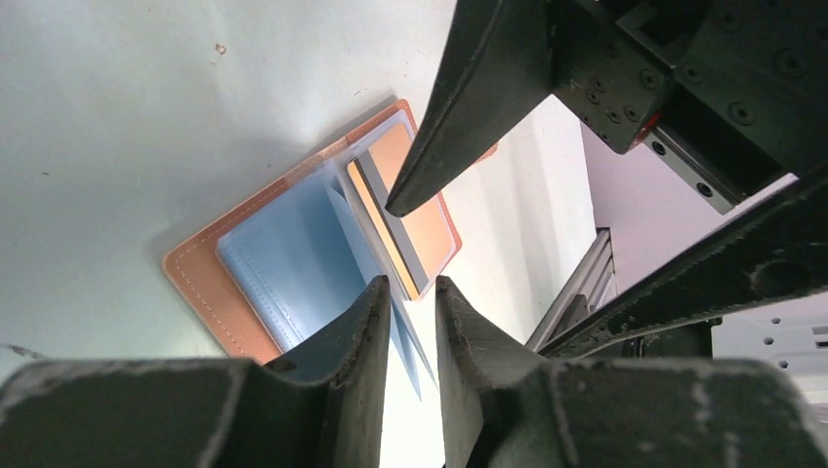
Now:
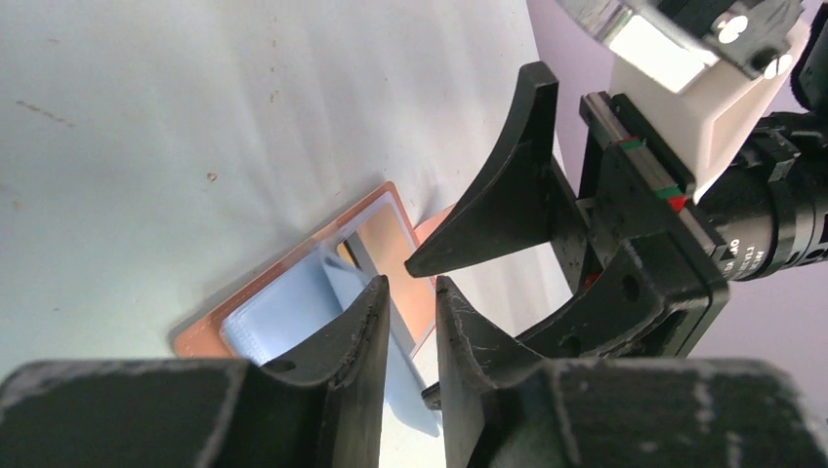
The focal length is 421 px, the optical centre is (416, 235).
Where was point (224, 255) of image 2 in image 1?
[218, 164]
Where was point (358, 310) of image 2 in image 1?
on the gripper
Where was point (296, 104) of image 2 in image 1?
out of view
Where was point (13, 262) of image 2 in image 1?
out of view
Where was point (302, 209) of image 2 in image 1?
[307, 119]
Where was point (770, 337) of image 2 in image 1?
hidden
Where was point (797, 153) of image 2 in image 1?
out of view
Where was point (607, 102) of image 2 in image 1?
out of view
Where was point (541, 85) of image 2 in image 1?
out of view
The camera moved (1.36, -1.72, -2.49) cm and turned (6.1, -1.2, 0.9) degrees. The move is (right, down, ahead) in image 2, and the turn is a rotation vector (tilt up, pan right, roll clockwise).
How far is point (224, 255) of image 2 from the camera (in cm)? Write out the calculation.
Same point in image 1: (218, 164)
Lens distortion: small
With the camera's turn undone = (218, 164) rotated by (-6.1, 1.2, -0.9) degrees = (230, 213)
Shift in y = 213 - 255 = -42 px
Pixels from centre = 213 - 235 = -22 px
Depth = (focal length · move down - pixels from centre · move ahead) / shift = (421 · (-1.72) - (-22) · (-2.49)) / (-42) = (-724.12 - 54.78) / (-42) = -778.9 / (-42) = 18.5 cm
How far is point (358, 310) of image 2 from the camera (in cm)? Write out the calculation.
Same point in image 1: it moves with the camera, so can't triangulate
Depth by eye ≈ 10.8 cm
